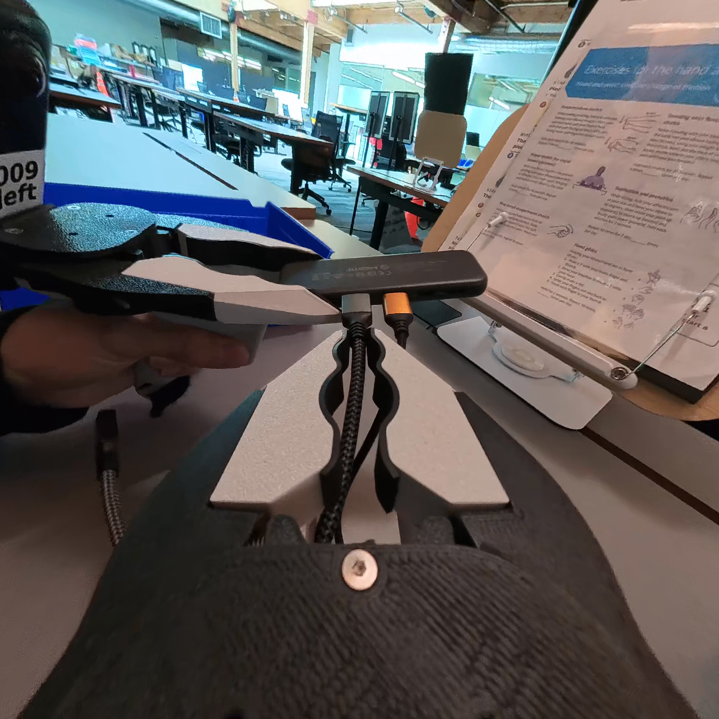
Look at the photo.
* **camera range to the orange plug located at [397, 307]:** 0.16 meters
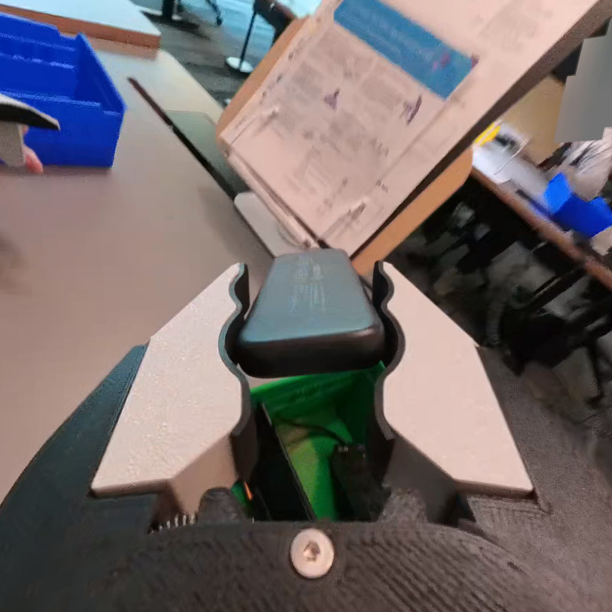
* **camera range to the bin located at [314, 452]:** 0.41 meters
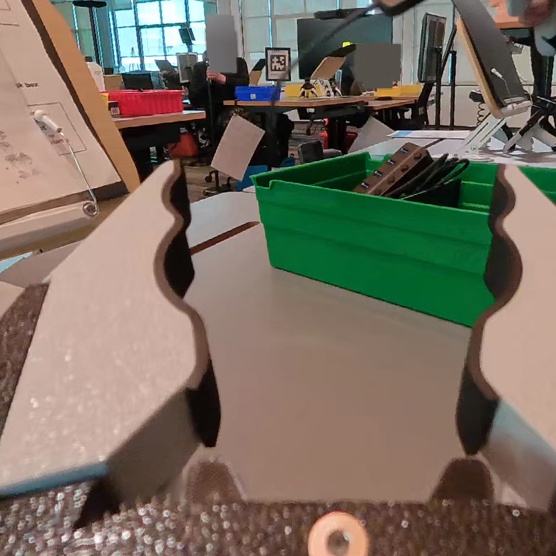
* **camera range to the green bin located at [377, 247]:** 0.42 meters
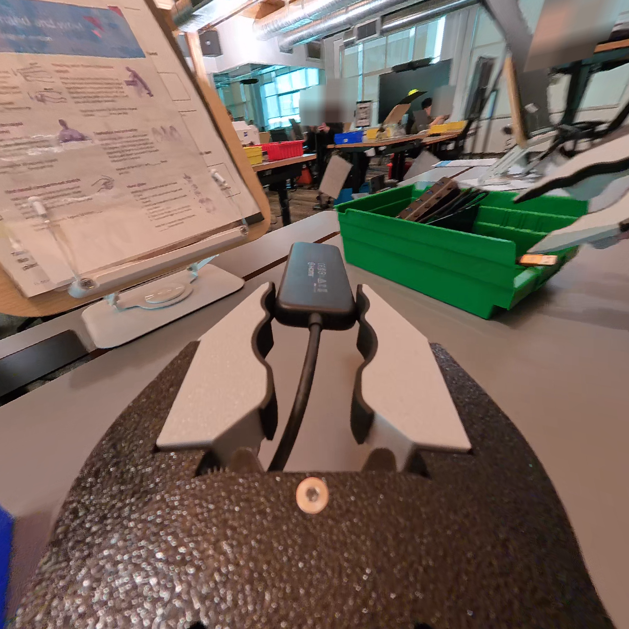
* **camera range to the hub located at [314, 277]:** 0.15 meters
